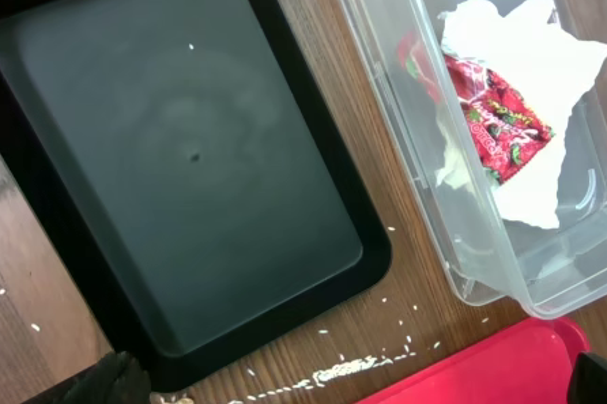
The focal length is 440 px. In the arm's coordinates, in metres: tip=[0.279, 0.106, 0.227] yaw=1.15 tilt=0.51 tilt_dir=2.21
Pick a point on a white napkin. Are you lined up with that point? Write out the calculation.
White napkin: pixel (550, 63)
Going straight down, the gripper lands at: (269, 261)
Gap right in the picture ≈ 0.208 m
Gap up in the picture ≈ 0.153 m
Picture right, in the arm's axes = (cos(yaw), sin(yaw)) = (cos(1.15), sin(1.15)) = (0.408, 0.913)
Picture up, in the arm's axes = (-sin(yaw), cos(yaw)) = (-0.913, 0.408)
Move = gap right · picture right + gap up · picture up = 0.208 · (0.408, 0.913) + 0.153 · (-0.913, 0.408) = (-0.055, 0.252) m
New position = tip + move = (0.279, 0.106) + (-0.055, 0.252) = (0.224, 0.358) m
Distance to move = √((-0.055)² + 0.252²) = 0.258 m
Lined up (within 0.02 m)? 0.258 ≥ 0.02, so no
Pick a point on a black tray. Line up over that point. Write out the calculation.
Black tray: pixel (214, 227)
Going straight down, the gripper lands at: (269, 261)
Gap right in the picture ≈ -0.040 m
Gap up in the picture ≈ 0.025 m
Picture right, in the arm's axes = (cos(yaw), sin(yaw)) = (cos(1.15), sin(1.15)) = (0.408, 0.913)
Picture up, in the arm's axes = (-sin(yaw), cos(yaw)) = (-0.913, 0.408)
Move = gap right · picture right + gap up · picture up = -0.040 · (0.408, 0.913) + 0.025 · (-0.913, 0.408) = (-0.039, -0.026) m
New position = tip + move = (0.279, 0.106) + (-0.039, -0.026) = (0.240, 0.080) m
Distance to move = √((-0.039)² + (-0.026)²) = 0.047 m
Lined up already (within 0.02 m)? 0.047 ≥ 0.02, so no
